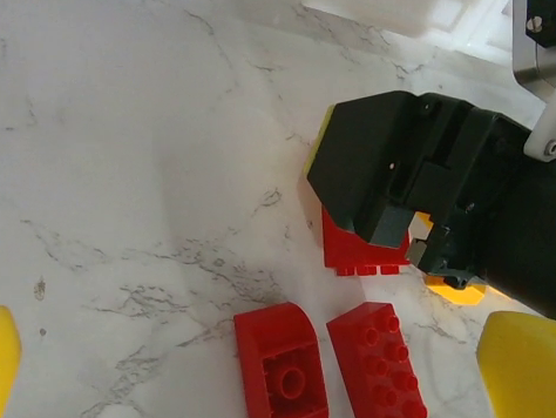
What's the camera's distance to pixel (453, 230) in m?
That's 0.162 metres.
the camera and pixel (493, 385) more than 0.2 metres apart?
No.
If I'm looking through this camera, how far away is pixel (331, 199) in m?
I'd say 0.196 metres.
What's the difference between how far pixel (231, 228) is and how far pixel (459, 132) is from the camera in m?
Something like 0.057 metres.
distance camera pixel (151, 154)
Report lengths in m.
Depth: 0.206 metres.
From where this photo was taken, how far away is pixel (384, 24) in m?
The depth is 0.261 metres.
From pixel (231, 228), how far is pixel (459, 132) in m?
Close to 0.110 metres.
